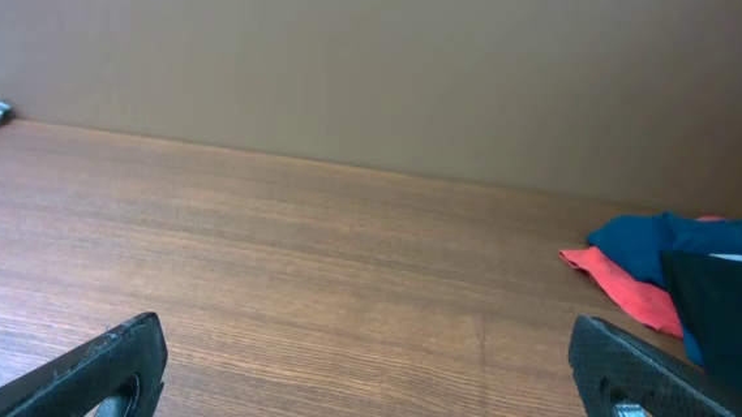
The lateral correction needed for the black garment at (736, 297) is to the right.
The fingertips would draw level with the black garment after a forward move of 0.206 metres.
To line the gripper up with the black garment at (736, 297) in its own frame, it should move 0.296 metres to the right and 0.161 metres down.
